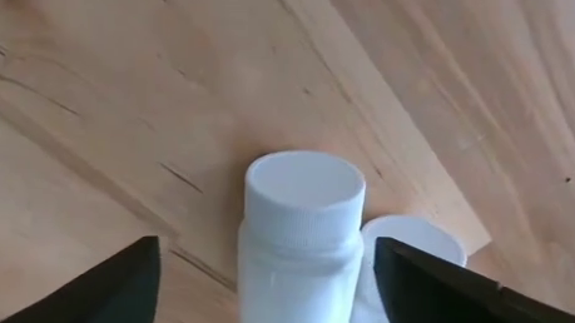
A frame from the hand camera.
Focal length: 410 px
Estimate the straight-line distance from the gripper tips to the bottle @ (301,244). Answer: The bottle @ (301,244) lies roughly 1.0 centimetres from the fingertips.
